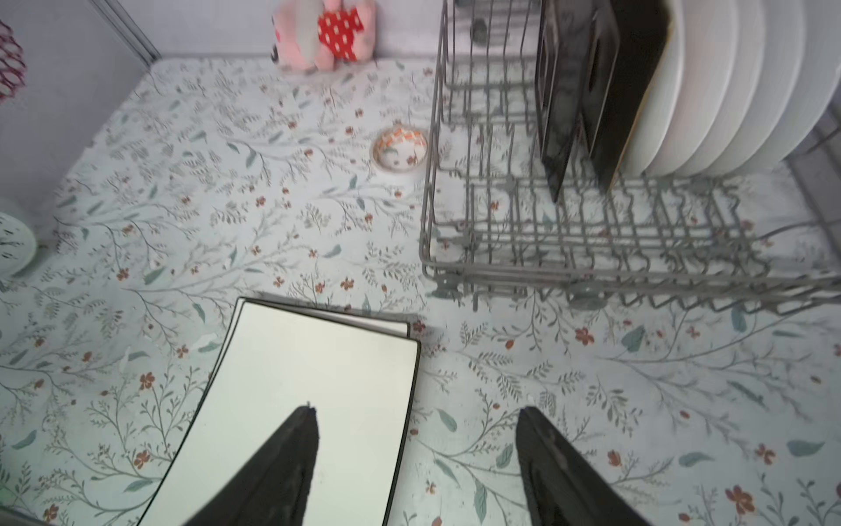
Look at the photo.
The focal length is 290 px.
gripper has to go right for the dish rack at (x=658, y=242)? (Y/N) Y.
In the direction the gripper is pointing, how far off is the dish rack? 25.7 centimetres.
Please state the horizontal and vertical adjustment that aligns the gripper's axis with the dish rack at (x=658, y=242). 29.4 centimetres to the right; 5.8 centimetres down.
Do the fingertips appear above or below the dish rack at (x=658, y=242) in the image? Below.
